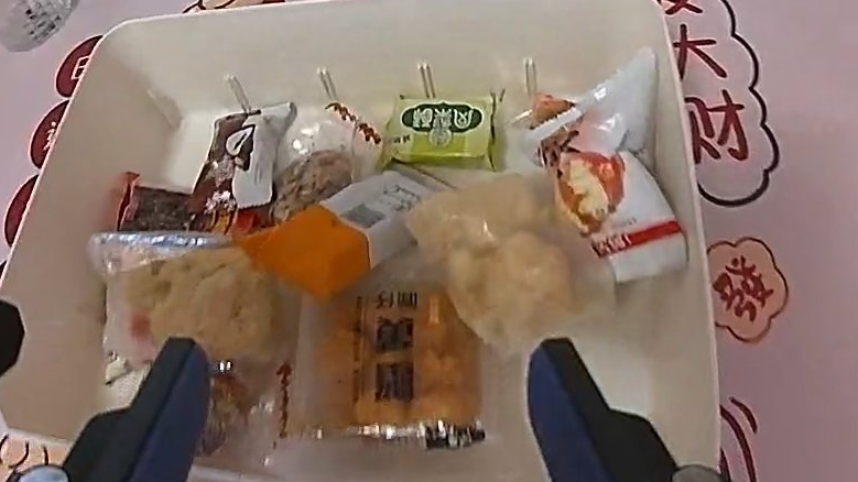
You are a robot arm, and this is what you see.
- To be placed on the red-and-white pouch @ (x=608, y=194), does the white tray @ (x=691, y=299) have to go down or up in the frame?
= up
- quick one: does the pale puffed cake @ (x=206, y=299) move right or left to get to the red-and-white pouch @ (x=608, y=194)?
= right
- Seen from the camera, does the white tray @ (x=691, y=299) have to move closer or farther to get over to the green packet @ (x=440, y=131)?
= farther
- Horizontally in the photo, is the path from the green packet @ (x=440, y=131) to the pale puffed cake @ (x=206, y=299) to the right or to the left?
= left
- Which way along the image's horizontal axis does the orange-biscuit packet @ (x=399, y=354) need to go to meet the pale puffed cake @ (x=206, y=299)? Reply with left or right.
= left
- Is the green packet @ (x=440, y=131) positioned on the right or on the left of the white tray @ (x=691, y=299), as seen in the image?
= left
